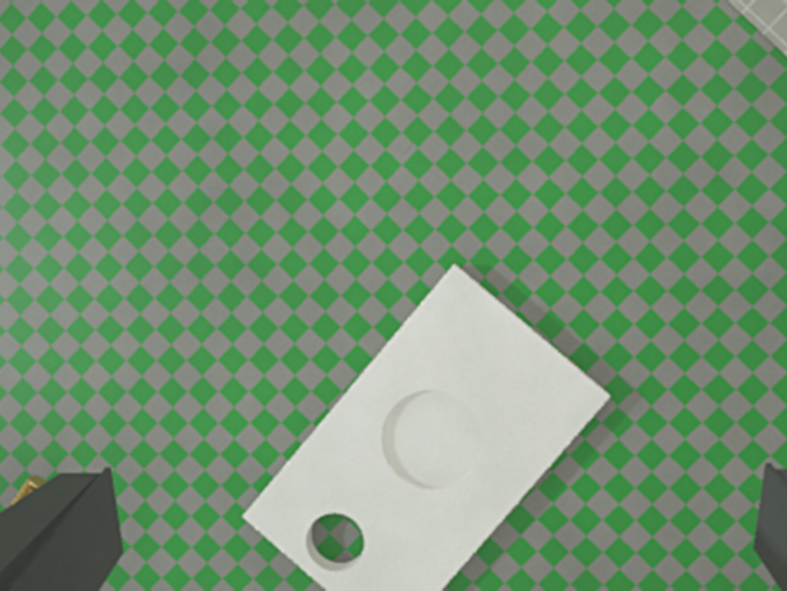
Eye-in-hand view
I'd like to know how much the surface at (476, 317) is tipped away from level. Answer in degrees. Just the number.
0

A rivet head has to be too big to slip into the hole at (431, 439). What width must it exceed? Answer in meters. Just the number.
0.04

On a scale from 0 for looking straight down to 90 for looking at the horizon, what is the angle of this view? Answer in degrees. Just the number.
8

